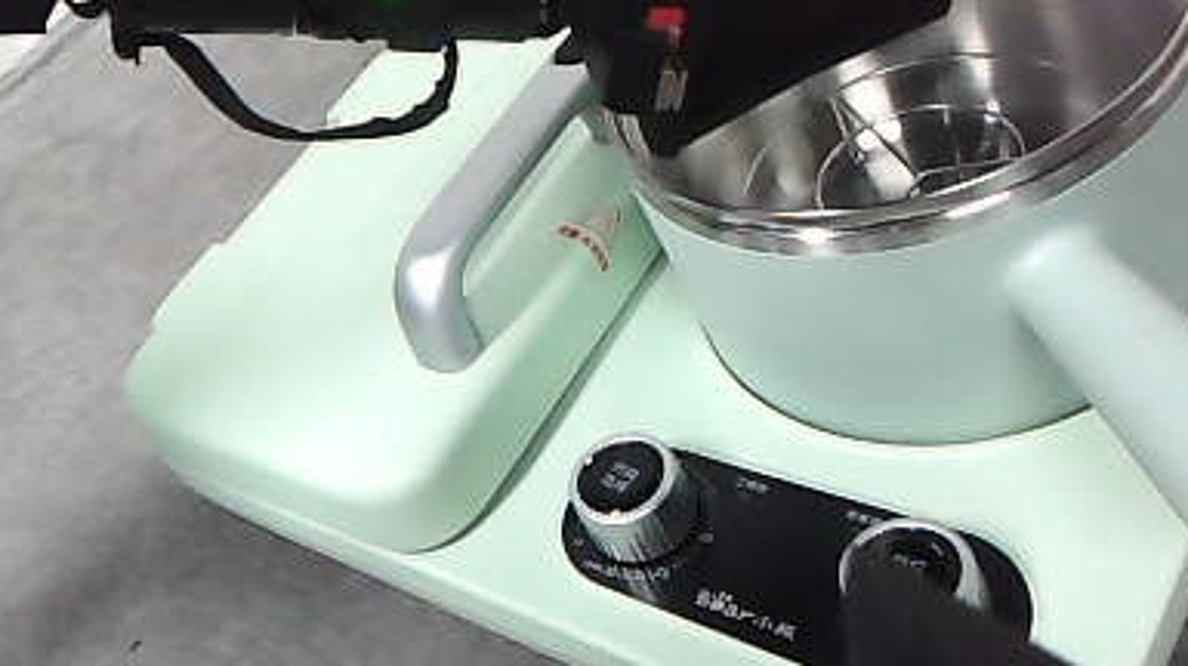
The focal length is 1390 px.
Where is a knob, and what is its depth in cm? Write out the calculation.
Location: (637, 504)
Edges: (598, 444), (668, 549)
Size in the image = sqrt((668 - 598)^2 + (549 - 444)^2) = 126 px
Real size ≈ 3.7 cm
Depth = focal length * real size / size in the image = 1390 * 3.7 / 126 = 40.8 cm
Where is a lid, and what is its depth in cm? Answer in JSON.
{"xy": [1069, 38], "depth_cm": 39.4}
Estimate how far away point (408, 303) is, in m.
0.442
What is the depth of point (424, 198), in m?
0.521
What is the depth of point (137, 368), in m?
0.530
